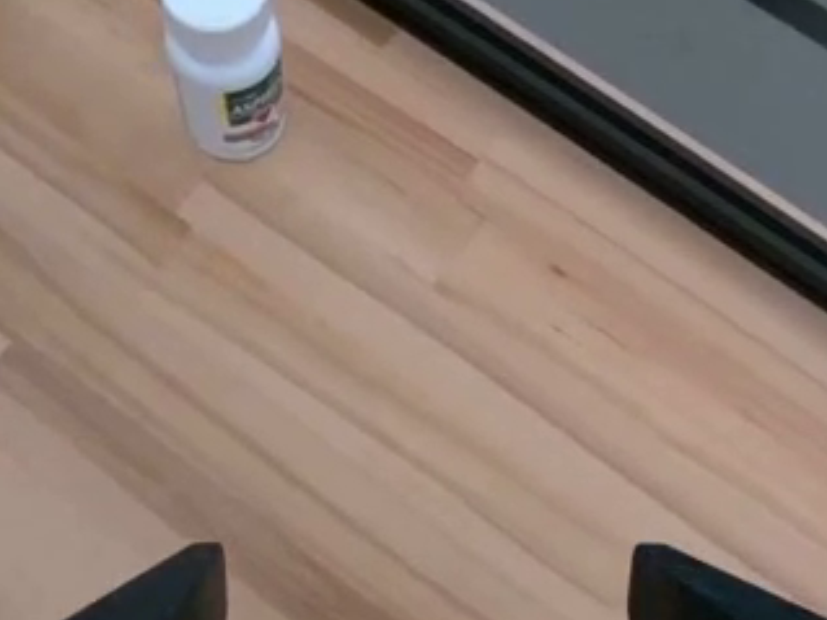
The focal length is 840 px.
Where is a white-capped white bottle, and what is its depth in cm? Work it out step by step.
Position in the image: (200, 24)
Edge pixels: (171, 63), (279, 52)
Size in pixels = √((279 − 171)² + (63 − 52)²) = 109 px
Actual size ≈ 4.7 cm
Depth = focal length × actual size / size in pixels = 840 × 4.7 / 109 = 36.2 cm
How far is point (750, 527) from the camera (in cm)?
39.5
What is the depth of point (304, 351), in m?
0.40
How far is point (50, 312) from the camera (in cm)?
40.0
